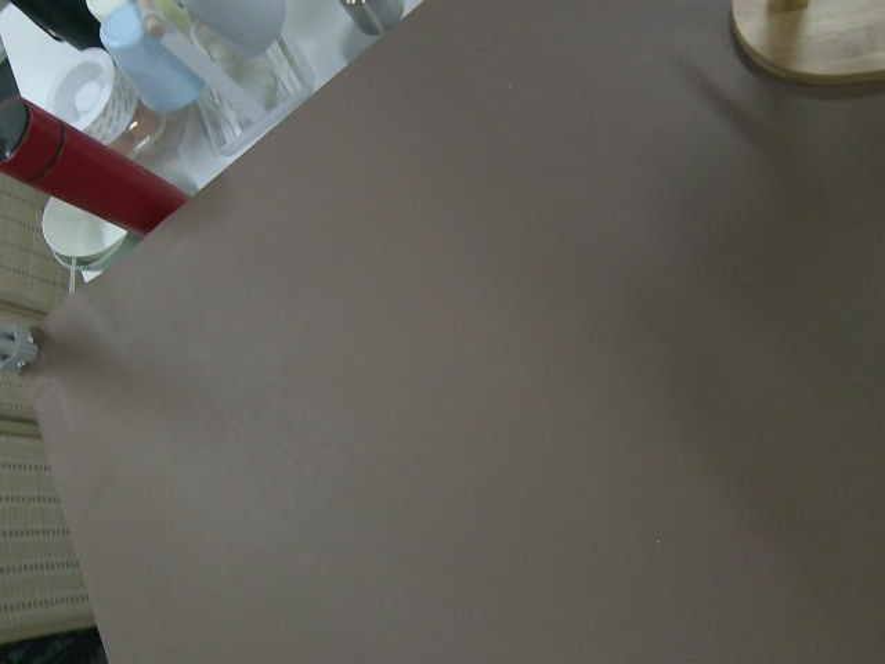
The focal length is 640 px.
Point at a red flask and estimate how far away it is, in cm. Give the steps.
Location: (83, 165)
Opposite edges: (57, 198), (94, 140)
Apparent size = sqrt((94 - 57)^2 + (198 - 140)^2) = 69 px
Physical size ≈ 6.0 cm
Depth = focal length * physical size / apparent size = 640 * 6.0 / 69 = 55.7 cm
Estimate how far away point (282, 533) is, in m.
0.47
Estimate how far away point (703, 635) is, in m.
0.35
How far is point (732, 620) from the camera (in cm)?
35.1
